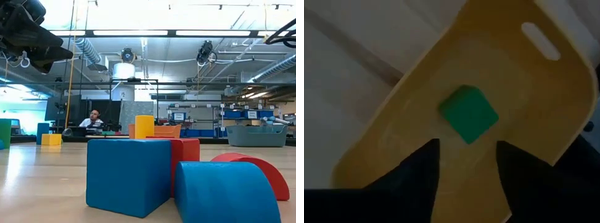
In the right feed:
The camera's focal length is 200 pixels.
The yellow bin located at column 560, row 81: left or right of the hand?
right
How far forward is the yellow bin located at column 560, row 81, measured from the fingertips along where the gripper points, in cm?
4.8cm
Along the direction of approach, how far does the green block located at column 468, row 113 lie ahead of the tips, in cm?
3.7cm
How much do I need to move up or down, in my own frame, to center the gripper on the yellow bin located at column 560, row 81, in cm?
up by 2.6cm
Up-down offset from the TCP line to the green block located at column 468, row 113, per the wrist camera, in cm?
up by 0.6cm
